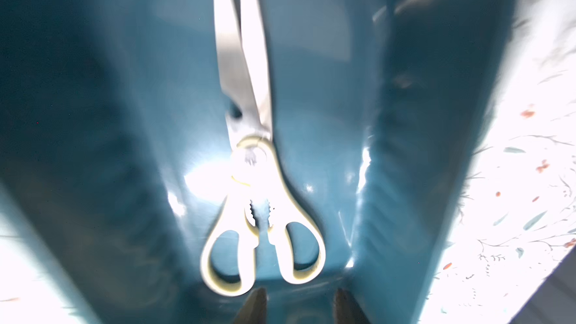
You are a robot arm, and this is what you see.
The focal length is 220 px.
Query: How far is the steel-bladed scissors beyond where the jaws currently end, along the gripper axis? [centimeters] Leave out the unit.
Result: 6.4
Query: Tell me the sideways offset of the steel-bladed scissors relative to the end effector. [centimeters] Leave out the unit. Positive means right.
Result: -3.3
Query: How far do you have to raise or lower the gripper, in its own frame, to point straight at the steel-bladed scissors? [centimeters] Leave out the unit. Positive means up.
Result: +9.0
